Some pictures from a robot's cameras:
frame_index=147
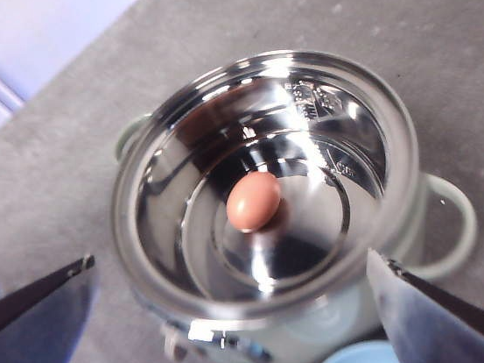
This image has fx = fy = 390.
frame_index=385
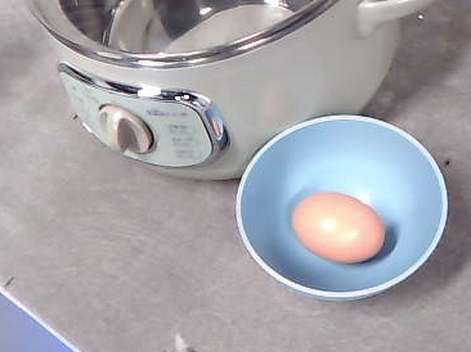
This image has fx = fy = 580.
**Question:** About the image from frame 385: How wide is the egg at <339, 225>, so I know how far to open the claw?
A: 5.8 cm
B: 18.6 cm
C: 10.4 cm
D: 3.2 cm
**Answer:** A: 5.8 cm

